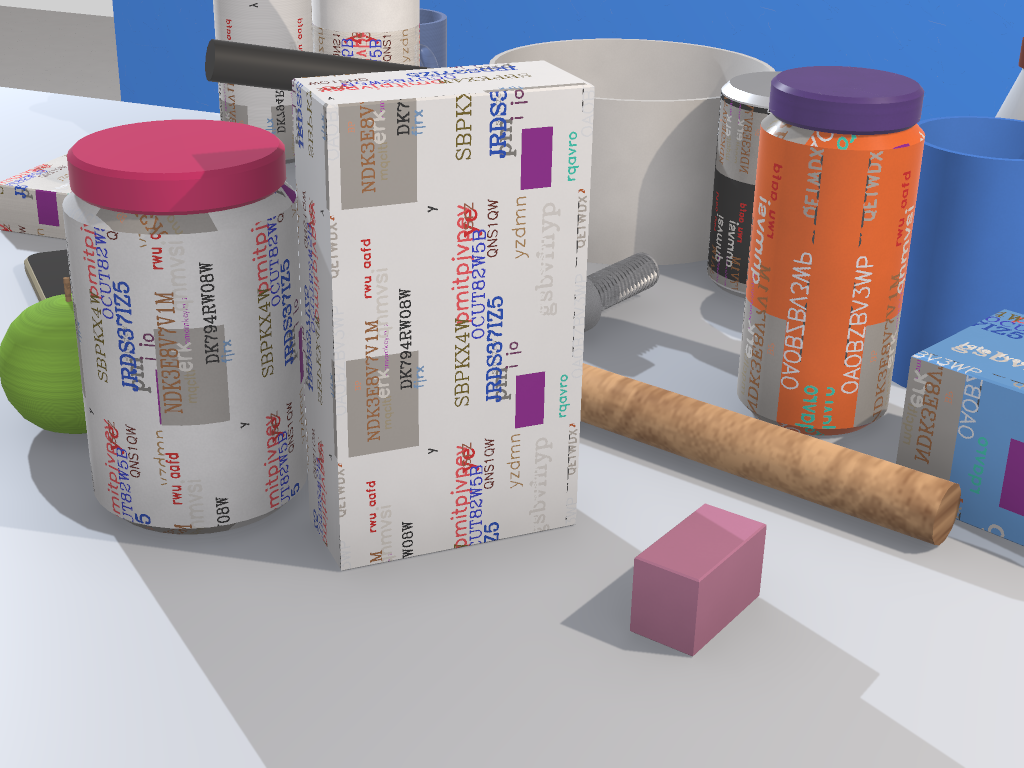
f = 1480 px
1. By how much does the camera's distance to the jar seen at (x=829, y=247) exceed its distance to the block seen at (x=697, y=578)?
0.125 metres
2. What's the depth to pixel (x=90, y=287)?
0.523 metres
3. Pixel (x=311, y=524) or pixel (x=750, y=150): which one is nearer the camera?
pixel (x=311, y=524)
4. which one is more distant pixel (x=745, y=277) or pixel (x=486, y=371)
pixel (x=745, y=277)
